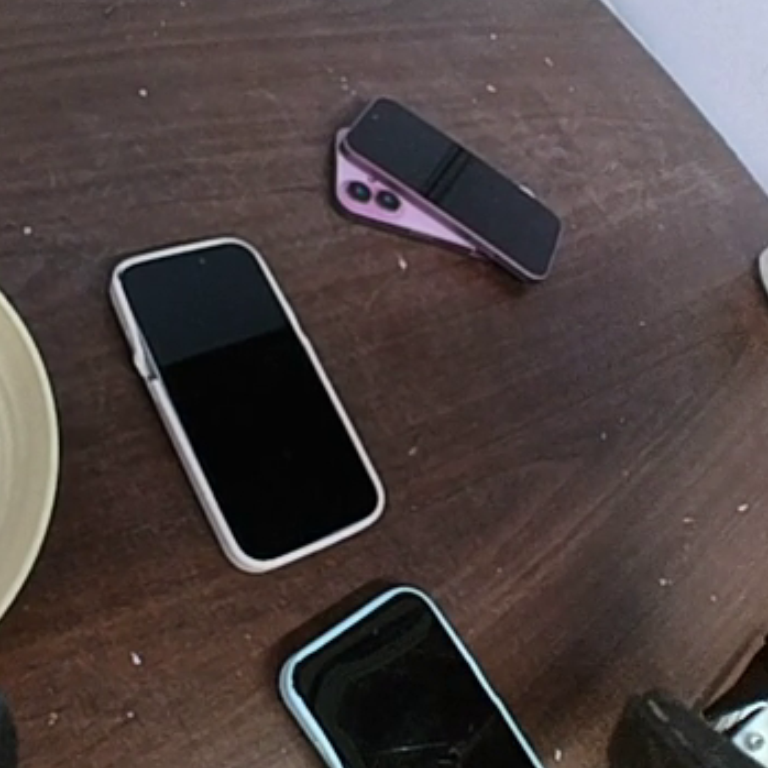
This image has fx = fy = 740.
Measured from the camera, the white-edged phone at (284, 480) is 30.6 cm away.
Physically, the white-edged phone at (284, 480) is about 15.2 cm in length.
